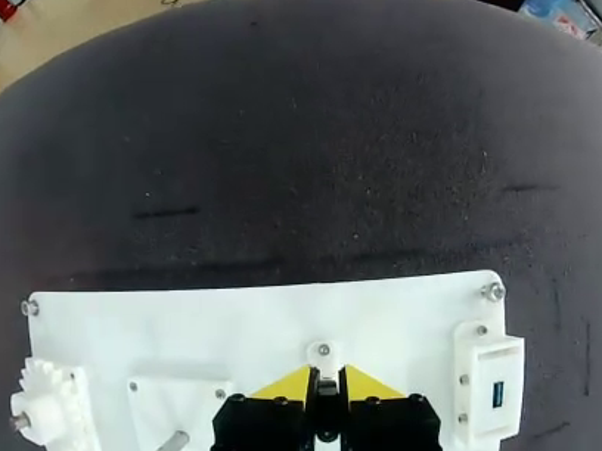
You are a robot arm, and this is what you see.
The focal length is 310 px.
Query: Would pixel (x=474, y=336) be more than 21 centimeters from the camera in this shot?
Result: No
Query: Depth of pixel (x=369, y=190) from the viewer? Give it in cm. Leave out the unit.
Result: 15.4
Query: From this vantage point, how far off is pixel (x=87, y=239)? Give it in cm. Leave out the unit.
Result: 16.1
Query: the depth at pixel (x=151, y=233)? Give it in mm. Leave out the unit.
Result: 158
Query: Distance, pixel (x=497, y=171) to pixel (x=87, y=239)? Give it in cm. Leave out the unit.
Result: 24.7
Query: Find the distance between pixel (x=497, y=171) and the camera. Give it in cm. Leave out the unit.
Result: 15.2
